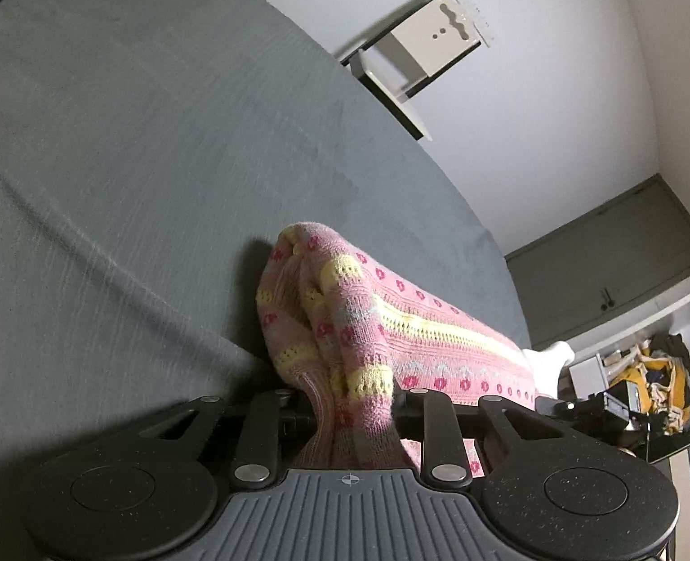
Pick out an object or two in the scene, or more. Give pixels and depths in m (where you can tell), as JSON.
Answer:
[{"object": "grey bed sheet", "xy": [170, 163], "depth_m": 0.155}, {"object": "pink knitted garment", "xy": [395, 325]}, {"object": "white wooden stand", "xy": [422, 59], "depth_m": 1.350}, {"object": "grey cabinet", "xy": [607, 271], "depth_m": 2.115}]

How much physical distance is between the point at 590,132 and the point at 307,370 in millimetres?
2512

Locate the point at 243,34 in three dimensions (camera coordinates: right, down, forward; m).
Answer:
(-0.110, -0.267, 0.286)

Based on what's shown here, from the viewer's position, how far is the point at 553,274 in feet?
7.996

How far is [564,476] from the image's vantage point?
50 millimetres

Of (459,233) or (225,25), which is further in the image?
(459,233)

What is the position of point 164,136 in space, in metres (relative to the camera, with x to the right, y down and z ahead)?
(-0.100, -0.081, 0.158)

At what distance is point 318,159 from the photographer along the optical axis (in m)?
0.286

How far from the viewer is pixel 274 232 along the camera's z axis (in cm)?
19.9

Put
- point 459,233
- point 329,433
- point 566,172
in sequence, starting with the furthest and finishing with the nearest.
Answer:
1. point 566,172
2. point 459,233
3. point 329,433

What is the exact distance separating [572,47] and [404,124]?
1.250m

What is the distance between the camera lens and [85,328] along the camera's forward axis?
93 mm

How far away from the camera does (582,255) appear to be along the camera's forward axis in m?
2.293

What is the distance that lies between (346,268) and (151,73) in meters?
0.187

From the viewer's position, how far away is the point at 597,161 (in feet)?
6.170

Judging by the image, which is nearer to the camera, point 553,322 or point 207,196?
point 207,196

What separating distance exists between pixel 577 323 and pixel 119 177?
9.301 feet

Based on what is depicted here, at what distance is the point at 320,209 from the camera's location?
25.2 cm
